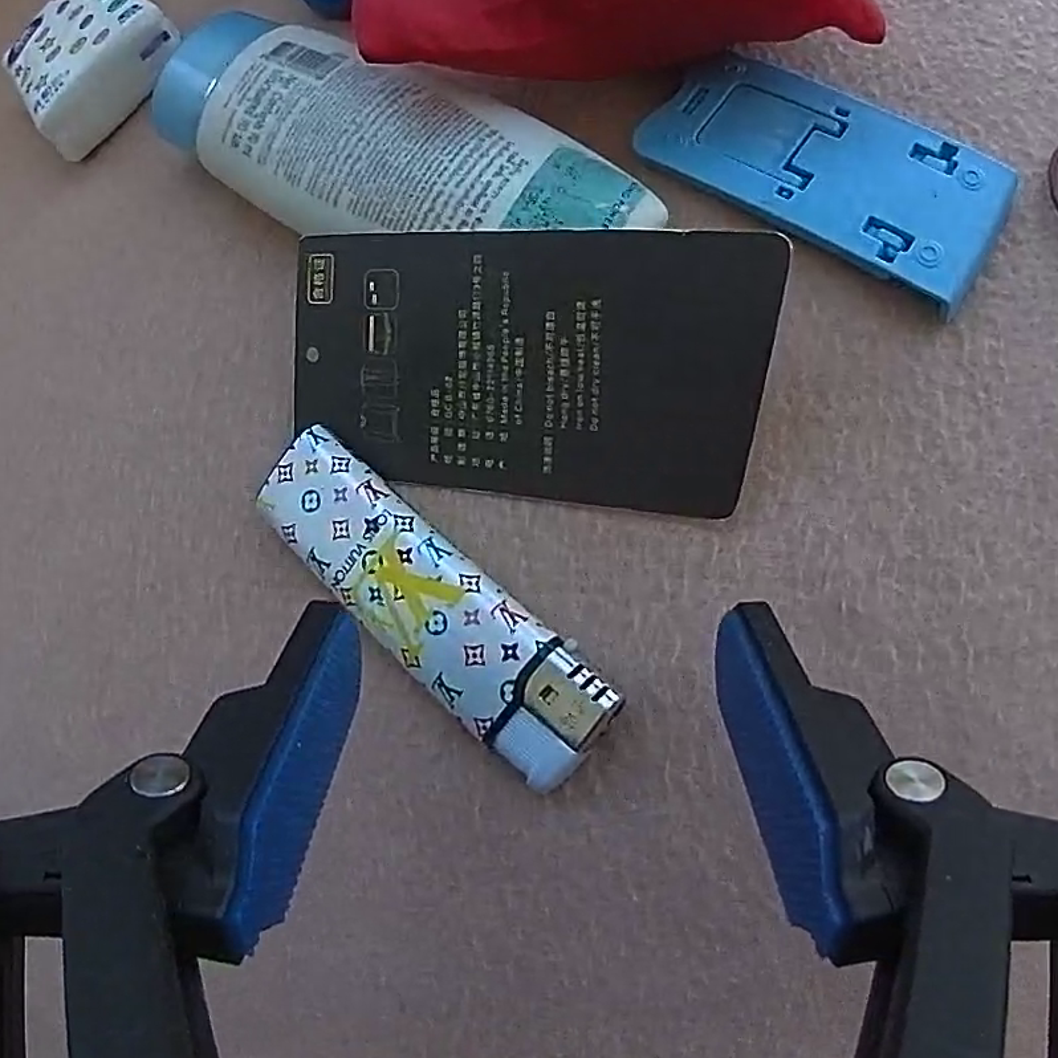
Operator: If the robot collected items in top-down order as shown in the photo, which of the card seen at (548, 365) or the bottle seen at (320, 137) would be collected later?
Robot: the card
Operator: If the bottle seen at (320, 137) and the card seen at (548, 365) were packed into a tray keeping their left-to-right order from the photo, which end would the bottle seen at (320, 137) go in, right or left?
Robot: left
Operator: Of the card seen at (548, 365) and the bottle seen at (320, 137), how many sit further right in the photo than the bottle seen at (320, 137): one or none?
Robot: one
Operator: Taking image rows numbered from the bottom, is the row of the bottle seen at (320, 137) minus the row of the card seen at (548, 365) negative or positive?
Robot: positive
